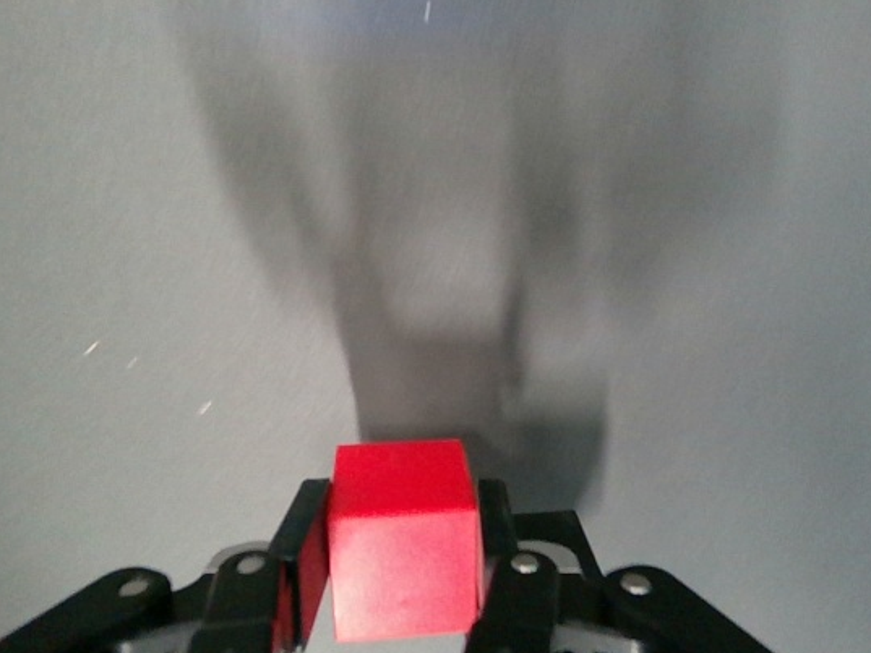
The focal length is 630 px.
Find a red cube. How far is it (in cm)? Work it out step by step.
Location: (404, 516)
Edge pixels: (396, 443), (411, 637)
Span in the image = sqrt((411 - 396)**2 + (637 - 443)**2) = 195 px
Real span ~ 4.5 cm
Distance = focal length * real span / span in the image = 630 * 4.5 / 195 = 14.5 cm
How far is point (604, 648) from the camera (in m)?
0.103
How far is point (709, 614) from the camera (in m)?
0.100
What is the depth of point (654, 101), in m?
0.151
